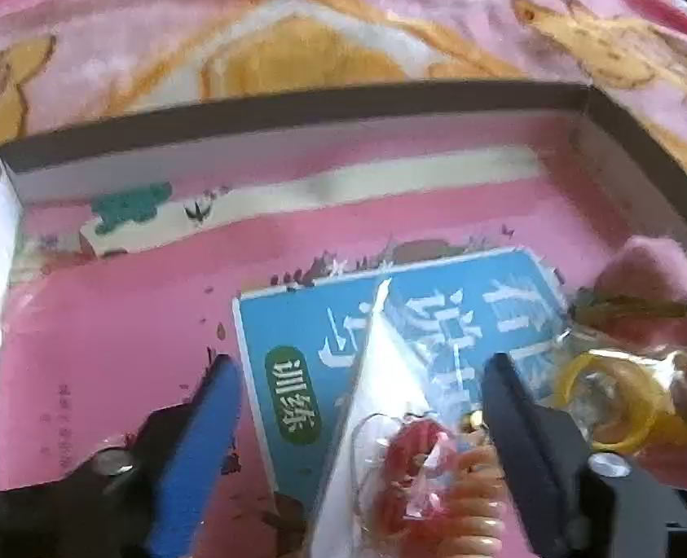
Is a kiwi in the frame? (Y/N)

N

blue booklet visible? (Y/N)

Y

